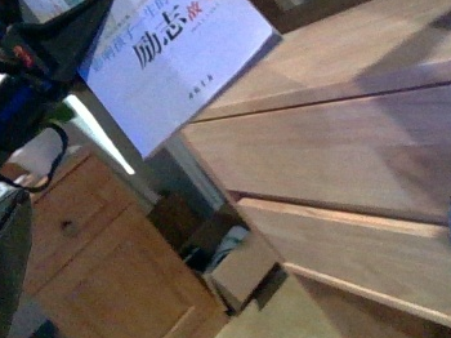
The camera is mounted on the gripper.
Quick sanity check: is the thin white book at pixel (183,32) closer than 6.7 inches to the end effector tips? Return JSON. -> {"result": false}
